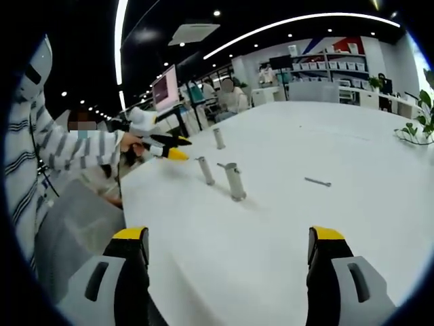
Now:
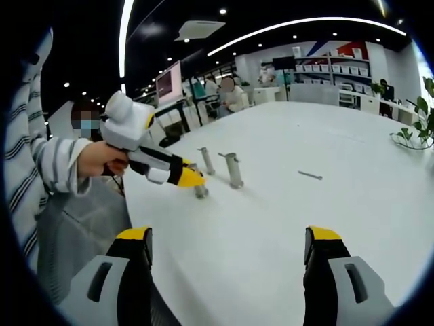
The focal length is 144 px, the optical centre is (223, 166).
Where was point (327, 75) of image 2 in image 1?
[324, 72]
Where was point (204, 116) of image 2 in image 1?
[203, 120]
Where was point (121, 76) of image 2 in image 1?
[119, 83]
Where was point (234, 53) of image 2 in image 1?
[230, 55]
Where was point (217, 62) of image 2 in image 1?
[214, 65]
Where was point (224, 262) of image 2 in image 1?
[226, 282]
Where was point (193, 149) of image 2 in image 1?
[191, 158]
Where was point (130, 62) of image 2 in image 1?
[126, 69]
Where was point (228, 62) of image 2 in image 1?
[225, 64]
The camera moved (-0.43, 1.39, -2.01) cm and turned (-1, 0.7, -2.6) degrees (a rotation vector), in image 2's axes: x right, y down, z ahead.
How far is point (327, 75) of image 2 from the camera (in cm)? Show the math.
In image 1: (324, 72)
Lens distortion: too large to triangulate
Depth by eye: about 296.2 cm
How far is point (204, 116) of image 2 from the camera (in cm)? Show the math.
In image 1: (203, 120)
Lens distortion: small
Without the rotation = (203, 120) rotated by (1, -0.7, 2.6) degrees = (203, 116)
Disparity in x = 203 - 204 = -1 px, too small to triangulate
Depth by eye: about 221.1 cm
